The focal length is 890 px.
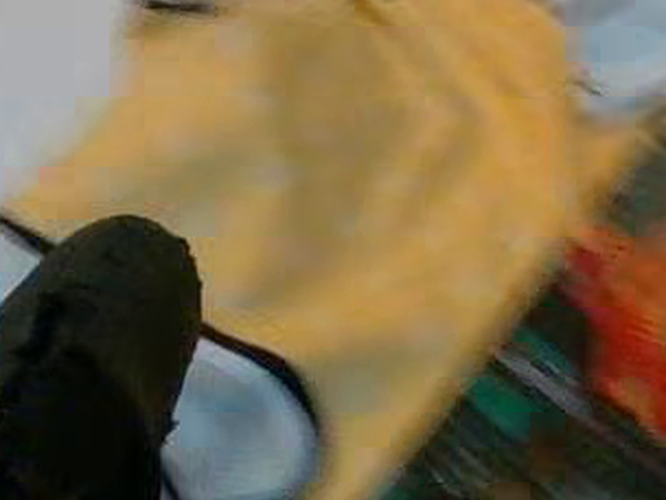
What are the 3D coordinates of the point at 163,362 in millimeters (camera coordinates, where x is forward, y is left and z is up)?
(94, 17, -11)

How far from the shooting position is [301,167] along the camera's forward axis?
29.1 cm

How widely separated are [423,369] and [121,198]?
10.3cm

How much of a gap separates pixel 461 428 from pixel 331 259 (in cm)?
7.1

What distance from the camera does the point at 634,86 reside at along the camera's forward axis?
362 millimetres

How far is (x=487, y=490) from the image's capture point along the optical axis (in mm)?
234

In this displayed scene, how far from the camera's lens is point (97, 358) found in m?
0.078

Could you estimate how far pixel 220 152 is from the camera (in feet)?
0.923

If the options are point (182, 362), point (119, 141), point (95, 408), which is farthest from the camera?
point (119, 141)

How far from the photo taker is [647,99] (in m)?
0.354

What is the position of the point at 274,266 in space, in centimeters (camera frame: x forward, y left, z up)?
(27.8, 1.8, -0.5)

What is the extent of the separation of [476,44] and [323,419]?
0.178 m

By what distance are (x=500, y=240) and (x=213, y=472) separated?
117mm

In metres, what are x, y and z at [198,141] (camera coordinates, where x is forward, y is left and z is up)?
(0.281, 0.042, 0.034)

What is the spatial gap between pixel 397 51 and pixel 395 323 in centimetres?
11.7

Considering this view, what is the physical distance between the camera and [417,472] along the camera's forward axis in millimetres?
240

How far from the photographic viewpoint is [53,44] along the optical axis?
0.502 metres

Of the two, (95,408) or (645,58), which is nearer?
(95,408)

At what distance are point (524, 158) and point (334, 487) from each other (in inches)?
5.60

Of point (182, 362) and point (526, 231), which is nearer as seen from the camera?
point (182, 362)

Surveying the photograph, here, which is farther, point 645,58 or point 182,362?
point 645,58

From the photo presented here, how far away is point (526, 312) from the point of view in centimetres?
27.2

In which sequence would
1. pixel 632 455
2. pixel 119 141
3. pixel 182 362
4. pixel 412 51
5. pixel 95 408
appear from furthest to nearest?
pixel 412 51 > pixel 119 141 > pixel 632 455 > pixel 182 362 > pixel 95 408
